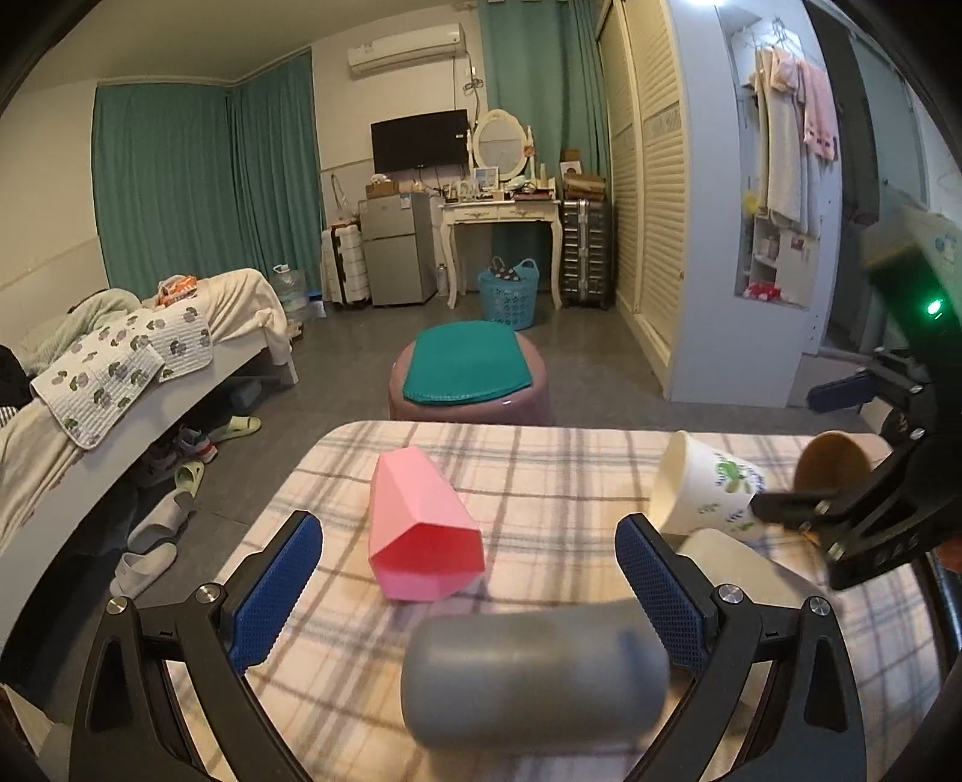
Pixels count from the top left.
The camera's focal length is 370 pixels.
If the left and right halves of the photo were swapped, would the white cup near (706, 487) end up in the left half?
yes
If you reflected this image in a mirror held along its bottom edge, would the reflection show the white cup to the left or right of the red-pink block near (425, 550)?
right
